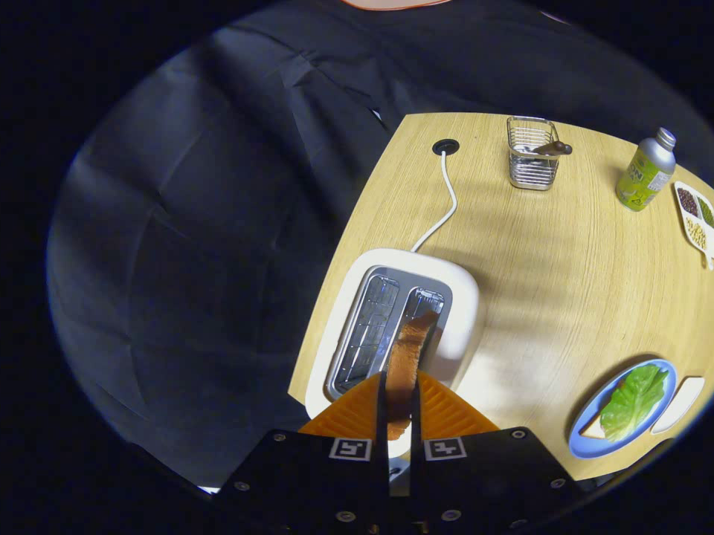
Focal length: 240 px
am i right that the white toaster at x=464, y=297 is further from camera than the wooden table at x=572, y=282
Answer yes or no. No
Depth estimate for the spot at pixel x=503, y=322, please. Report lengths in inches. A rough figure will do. Approx. 11 in
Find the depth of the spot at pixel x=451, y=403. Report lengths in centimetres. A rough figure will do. Approx. 9 cm
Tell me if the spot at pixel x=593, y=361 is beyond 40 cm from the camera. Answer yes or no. No
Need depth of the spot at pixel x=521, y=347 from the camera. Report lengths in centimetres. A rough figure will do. Approx. 25 cm
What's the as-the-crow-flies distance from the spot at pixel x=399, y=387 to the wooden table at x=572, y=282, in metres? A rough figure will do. Approx. 0.29 m
